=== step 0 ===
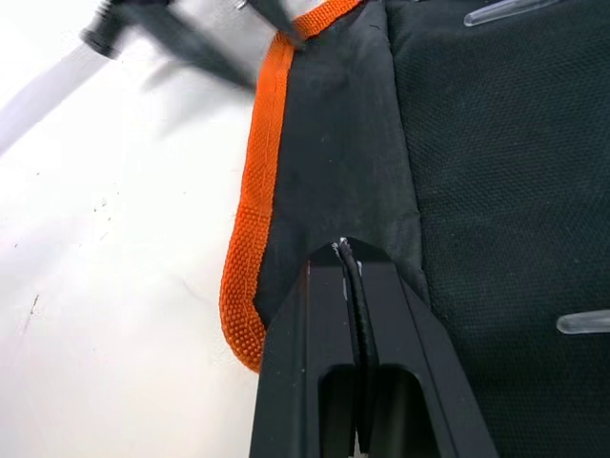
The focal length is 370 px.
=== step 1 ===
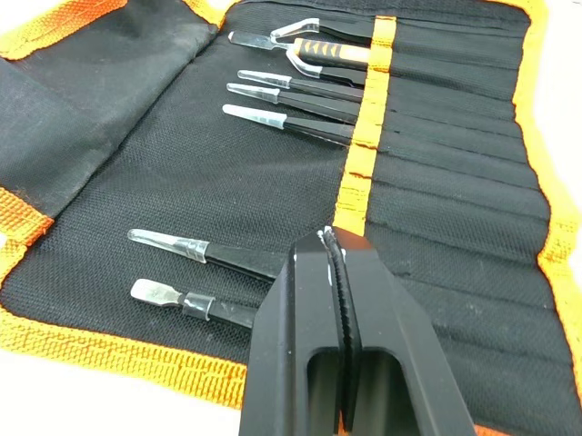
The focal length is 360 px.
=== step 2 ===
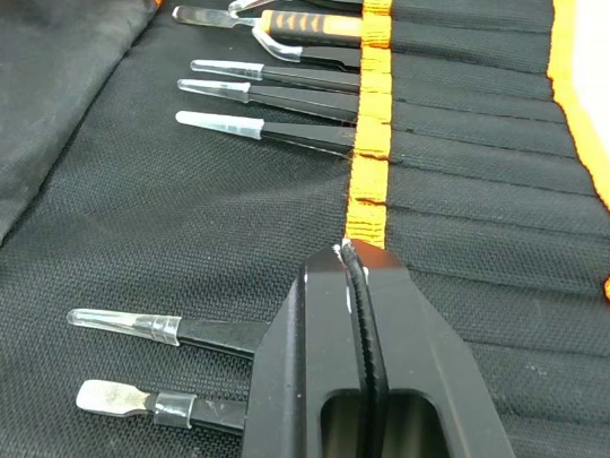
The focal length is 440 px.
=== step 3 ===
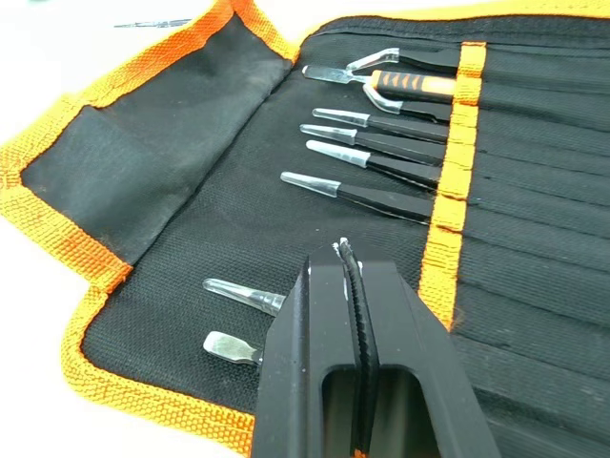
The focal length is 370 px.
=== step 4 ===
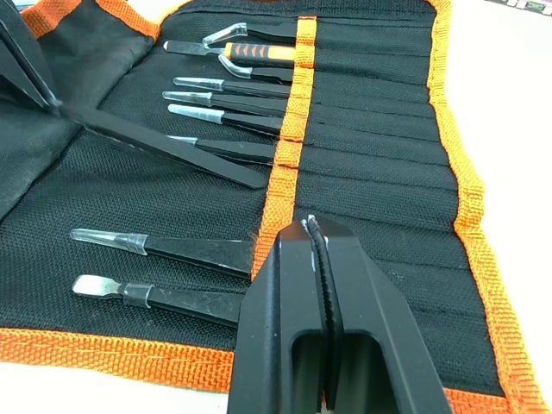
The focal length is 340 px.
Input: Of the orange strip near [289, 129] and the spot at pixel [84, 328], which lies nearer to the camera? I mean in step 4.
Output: the spot at pixel [84, 328]
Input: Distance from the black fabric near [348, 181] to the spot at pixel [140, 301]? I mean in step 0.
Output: 7.7 cm
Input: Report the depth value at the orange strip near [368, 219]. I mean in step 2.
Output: 11.3 cm
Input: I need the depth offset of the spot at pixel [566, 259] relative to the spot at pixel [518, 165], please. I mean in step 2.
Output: -2.1 cm
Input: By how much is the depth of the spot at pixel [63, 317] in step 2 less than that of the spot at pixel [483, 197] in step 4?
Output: 2.3 cm
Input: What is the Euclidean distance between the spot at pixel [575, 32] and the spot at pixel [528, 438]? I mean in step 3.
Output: 16.8 cm
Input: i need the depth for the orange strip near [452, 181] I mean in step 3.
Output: 12.9 cm
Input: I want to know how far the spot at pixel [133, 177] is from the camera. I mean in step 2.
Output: 12.5 cm
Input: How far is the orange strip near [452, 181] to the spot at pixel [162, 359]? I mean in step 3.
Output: 10.7 cm
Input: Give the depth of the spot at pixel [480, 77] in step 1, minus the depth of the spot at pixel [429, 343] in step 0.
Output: 9.9 cm
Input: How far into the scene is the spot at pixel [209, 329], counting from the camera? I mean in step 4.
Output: 9.3 cm
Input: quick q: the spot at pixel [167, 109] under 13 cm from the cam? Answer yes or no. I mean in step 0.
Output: no
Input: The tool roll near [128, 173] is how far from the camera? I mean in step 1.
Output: 12.4 cm
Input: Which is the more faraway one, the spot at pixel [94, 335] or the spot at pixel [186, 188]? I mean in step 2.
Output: the spot at pixel [186, 188]
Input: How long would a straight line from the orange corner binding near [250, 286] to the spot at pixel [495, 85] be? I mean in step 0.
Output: 8.9 cm
